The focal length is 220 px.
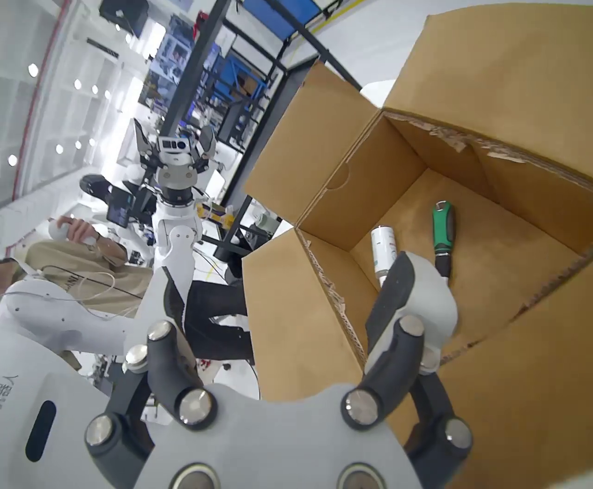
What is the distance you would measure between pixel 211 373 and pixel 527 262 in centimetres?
158.7

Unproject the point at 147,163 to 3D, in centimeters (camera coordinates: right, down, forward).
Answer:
(-25.7, -13.5, 38.5)

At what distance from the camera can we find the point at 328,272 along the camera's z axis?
349mm

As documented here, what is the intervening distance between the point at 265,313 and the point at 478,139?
33.0 cm

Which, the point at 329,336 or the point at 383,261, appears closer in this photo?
the point at 329,336

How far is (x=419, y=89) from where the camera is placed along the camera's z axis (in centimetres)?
27.3

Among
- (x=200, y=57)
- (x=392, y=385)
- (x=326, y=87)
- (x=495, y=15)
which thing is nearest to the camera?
(x=392, y=385)

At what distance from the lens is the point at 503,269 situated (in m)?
0.277

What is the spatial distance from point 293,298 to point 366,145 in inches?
10.81

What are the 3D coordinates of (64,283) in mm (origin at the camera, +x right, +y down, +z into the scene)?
(-671, 125, 620)

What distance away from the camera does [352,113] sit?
1.157 ft

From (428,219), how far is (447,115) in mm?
185

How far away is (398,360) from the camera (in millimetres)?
68

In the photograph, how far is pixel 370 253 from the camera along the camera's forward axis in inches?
17.86

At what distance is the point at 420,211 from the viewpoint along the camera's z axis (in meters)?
0.395

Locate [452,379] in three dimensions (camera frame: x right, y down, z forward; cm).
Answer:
(12.4, 10.8, 16.9)

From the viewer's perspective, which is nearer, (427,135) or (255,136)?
(427,135)

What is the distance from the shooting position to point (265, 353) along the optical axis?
0.959ft

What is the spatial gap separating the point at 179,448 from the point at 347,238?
44.5 centimetres

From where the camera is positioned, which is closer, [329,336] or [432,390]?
[432,390]

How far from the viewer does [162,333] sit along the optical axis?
2.99 inches

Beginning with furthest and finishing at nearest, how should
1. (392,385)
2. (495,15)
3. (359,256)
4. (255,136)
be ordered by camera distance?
(255,136)
(359,256)
(495,15)
(392,385)

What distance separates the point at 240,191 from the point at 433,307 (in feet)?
3.112
